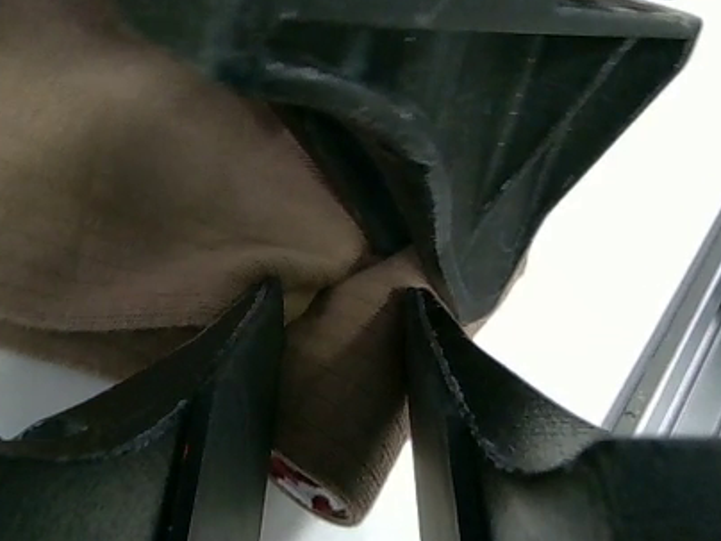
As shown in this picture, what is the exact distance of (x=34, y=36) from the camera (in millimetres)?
133

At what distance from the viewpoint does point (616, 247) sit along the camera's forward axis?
0.262 metres

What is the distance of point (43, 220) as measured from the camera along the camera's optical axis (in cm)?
13.2

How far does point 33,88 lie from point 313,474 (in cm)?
9.0

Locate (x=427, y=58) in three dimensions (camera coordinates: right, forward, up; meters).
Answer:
(0.008, 0.086, 0.027)

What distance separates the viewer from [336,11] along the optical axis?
0.060m

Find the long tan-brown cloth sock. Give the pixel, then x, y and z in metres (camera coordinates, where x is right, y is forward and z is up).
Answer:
[16, 195], at (-0.064, 0.129, 0.014)

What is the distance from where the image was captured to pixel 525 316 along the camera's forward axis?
22.3 cm

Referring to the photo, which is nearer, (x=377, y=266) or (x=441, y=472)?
(x=441, y=472)

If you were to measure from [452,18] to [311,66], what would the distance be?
0.016 m

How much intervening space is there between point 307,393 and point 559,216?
136 mm

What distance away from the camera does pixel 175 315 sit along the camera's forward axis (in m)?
0.141

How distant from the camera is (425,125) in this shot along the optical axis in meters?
0.091

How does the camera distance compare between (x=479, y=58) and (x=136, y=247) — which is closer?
(x=479, y=58)

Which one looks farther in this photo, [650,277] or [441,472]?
[650,277]

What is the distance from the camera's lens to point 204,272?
0.144m

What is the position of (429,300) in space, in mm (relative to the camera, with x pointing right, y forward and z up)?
(13, 133, -6)
